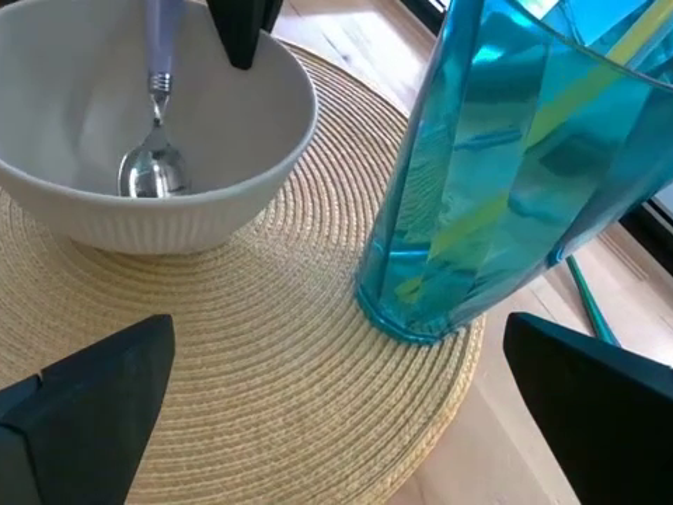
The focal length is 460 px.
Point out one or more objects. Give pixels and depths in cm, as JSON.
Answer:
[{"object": "metal spoon", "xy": [152, 167], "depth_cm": 24.2}]

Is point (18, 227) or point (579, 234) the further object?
point (18, 227)

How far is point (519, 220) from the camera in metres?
0.152

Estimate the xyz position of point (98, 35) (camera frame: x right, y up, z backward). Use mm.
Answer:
(-120, 110, -220)

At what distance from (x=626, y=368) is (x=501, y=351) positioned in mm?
184

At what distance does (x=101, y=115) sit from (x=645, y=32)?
242mm

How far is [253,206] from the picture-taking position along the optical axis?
0.193 metres

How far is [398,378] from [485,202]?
109 millimetres

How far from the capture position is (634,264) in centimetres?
32.6

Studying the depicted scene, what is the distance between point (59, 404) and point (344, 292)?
19.1 cm

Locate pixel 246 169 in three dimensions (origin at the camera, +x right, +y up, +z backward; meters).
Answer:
(-0.051, 0.046, -0.250)

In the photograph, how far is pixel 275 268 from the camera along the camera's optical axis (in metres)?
0.244

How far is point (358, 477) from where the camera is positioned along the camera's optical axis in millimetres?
194

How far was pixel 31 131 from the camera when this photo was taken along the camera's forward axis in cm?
20.8

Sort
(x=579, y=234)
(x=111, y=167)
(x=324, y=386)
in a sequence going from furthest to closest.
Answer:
(x=111, y=167)
(x=324, y=386)
(x=579, y=234)

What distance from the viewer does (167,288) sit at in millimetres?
219

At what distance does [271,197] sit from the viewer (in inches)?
7.93

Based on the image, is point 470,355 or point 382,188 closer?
point 470,355
